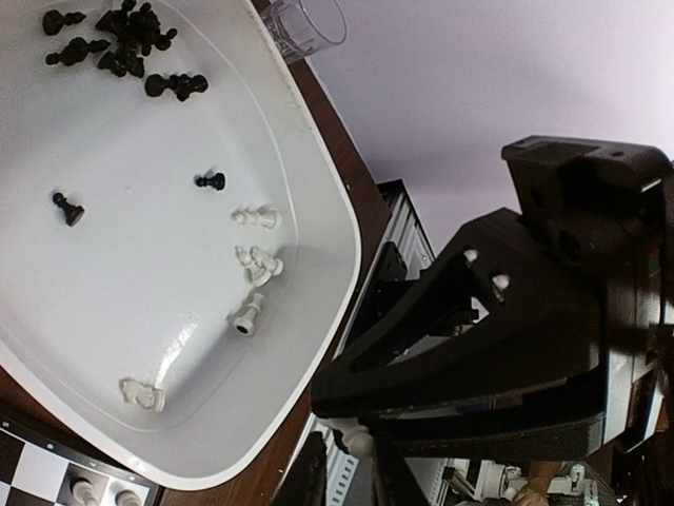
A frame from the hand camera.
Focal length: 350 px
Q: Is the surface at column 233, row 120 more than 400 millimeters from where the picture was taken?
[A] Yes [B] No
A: [B]
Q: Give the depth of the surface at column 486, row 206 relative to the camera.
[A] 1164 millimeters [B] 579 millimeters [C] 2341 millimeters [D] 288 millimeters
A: [B]
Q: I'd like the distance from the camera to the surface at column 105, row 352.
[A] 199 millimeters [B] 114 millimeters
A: [A]
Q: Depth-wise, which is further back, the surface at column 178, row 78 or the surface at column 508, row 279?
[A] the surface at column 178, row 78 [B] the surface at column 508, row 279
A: [A]
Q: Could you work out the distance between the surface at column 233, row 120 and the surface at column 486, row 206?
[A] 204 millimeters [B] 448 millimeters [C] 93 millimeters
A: [B]
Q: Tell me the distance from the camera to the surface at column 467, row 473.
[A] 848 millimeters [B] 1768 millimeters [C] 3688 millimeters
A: [A]
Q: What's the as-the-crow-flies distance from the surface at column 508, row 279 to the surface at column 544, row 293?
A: 14 millimeters
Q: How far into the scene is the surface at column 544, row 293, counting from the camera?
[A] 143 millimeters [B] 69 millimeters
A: [B]
